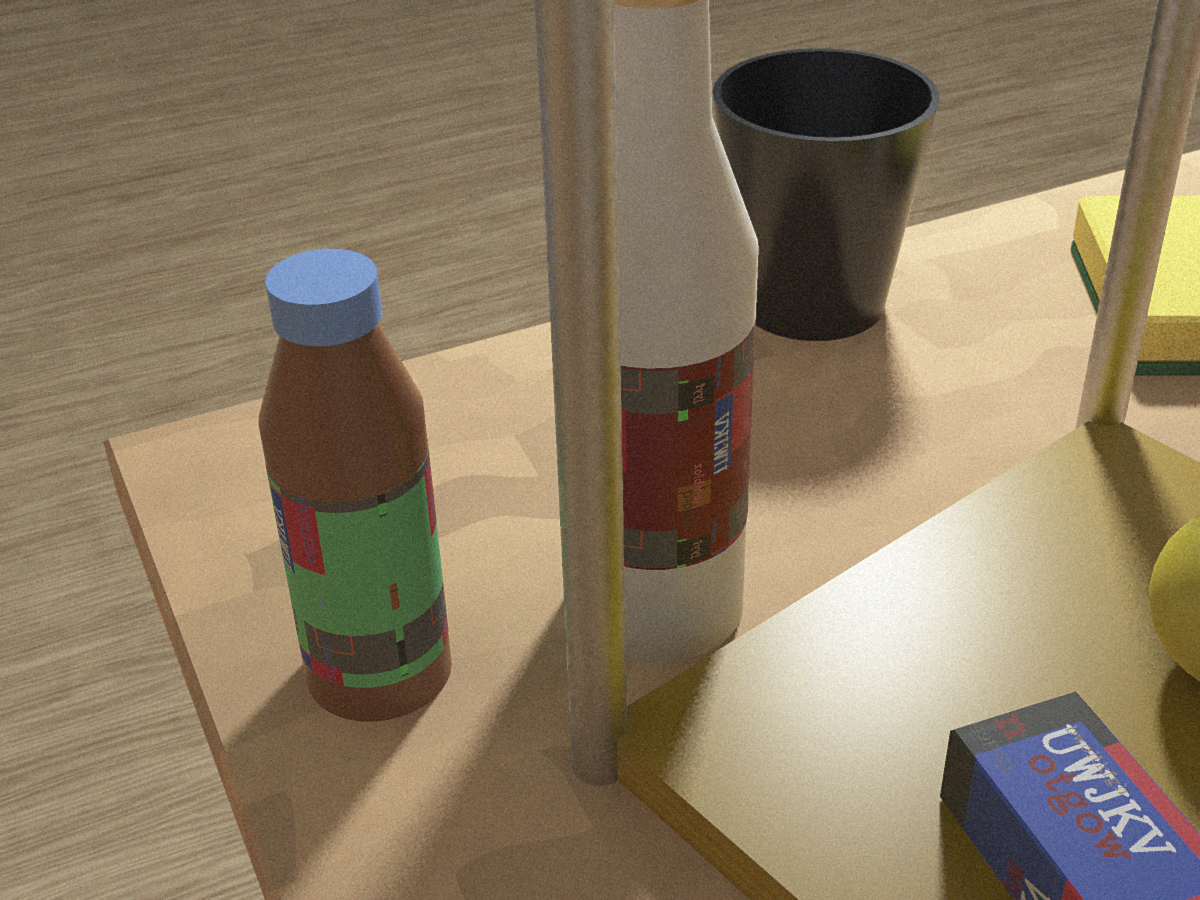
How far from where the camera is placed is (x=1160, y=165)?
521 millimetres

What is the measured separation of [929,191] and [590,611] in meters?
1.768

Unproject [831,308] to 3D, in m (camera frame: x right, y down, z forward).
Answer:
(0.096, -0.059, 0.654)

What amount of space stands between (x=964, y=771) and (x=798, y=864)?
0.168 ft

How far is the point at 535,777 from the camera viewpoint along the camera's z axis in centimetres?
47.4

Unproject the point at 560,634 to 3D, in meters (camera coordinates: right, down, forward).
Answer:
(-0.013, 0.062, 0.525)

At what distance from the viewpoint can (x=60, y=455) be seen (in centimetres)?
166.0

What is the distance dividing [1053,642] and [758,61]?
29.2cm

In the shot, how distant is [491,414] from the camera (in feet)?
2.062

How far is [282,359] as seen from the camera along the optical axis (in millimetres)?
432

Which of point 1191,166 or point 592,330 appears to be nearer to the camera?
point 592,330

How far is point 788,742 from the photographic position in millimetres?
460

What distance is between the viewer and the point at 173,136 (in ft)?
7.511

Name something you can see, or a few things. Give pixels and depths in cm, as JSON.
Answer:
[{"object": "cup", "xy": [825, 185], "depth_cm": 61.1}]

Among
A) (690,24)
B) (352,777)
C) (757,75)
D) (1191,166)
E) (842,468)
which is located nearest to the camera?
(690,24)

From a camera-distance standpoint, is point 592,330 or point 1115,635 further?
point 1115,635

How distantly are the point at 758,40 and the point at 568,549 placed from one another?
2.235m

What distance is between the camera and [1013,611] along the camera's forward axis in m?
0.503
